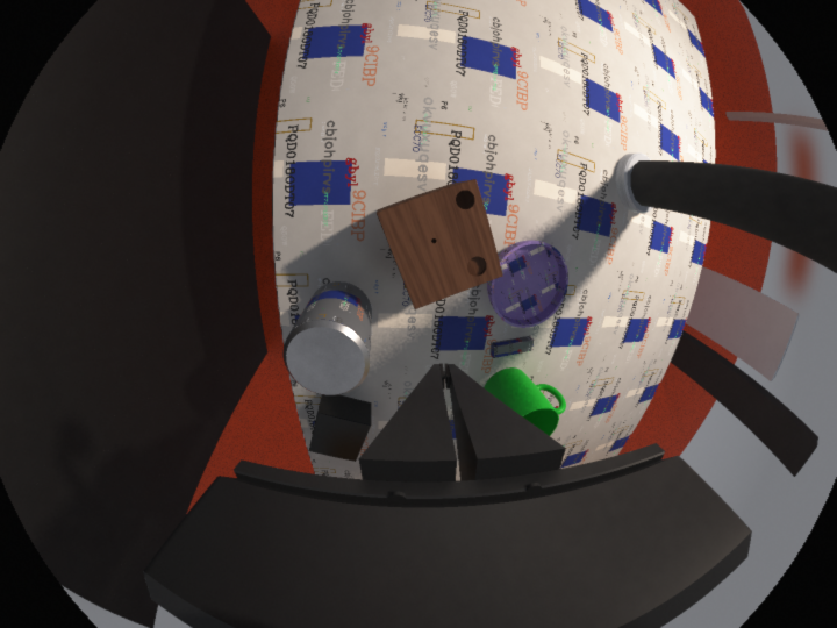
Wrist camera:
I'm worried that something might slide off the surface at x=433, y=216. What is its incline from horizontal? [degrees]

0 deg

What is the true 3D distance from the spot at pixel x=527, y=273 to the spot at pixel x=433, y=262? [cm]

15.5 cm

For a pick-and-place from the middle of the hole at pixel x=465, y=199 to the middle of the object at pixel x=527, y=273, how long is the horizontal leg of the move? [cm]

14.4 cm

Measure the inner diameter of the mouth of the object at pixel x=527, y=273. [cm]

10.3 cm

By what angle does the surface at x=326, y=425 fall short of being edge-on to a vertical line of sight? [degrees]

90 deg

